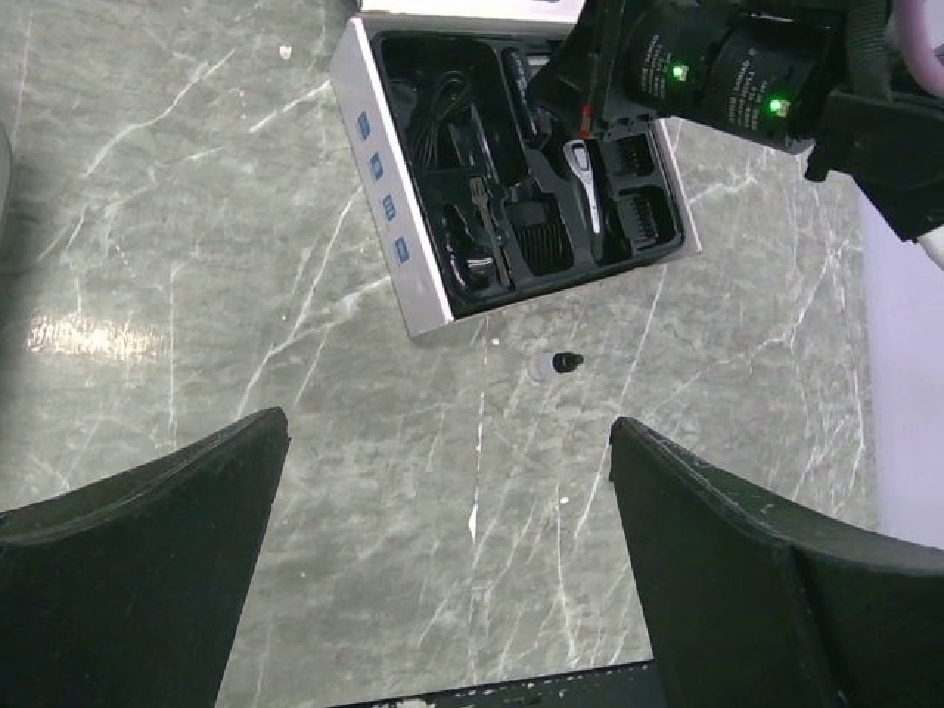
What forward advance puts the fingertips level with the box at column 571, row 227?
a) 28.0 centimetres
b) 44.2 centimetres
a)

How far does the tiny bottle sit to either side of the jaws?
a) 6.8 centimetres left
b) 6.8 centimetres right
b)

How far to the left or right of where the gripper is pointing is the box at column 571, row 227?
a) 8.0 centimetres left
b) 8.0 centimetres right
b)

how far do I still have to push forward to be even with the tiny bottle
a) 21.5 centimetres
b) 42.3 centimetres
a)

